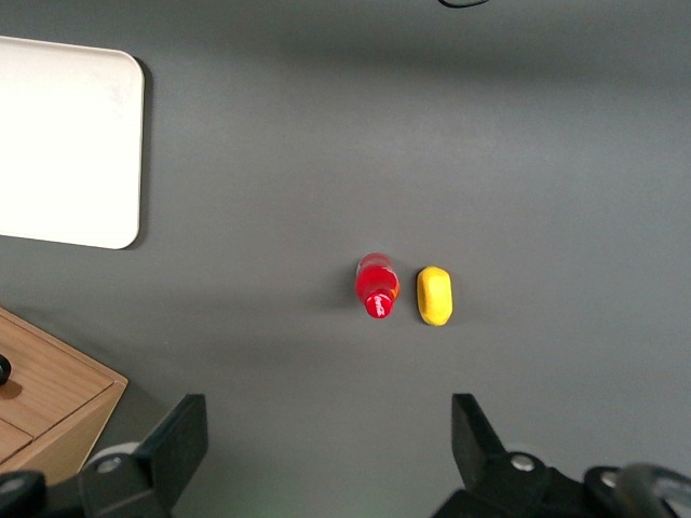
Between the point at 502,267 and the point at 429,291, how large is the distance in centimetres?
12.2

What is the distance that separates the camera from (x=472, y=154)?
22.25 inches

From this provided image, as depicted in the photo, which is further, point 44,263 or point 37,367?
point 44,263

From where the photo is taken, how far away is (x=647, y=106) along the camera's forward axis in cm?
55.0

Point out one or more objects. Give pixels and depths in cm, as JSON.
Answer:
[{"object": "bottle", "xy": [378, 288], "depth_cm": 42.3}]

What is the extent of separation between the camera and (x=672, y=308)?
594 mm

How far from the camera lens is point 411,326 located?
0.61m

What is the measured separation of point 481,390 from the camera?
62.0 cm

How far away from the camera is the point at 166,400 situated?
63.4 centimetres

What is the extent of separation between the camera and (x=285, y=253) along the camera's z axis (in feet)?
1.95

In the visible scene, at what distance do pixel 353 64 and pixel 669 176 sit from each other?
457 mm

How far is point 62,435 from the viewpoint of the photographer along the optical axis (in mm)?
483

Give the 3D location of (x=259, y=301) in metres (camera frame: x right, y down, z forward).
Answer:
(-0.132, 0.062, 0.605)

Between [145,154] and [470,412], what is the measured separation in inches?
23.09

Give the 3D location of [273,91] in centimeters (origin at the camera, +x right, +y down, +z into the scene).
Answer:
(-10.4, -22.6, 55.7)

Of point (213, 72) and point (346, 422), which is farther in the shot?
point (346, 422)

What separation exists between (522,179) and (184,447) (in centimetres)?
55.5
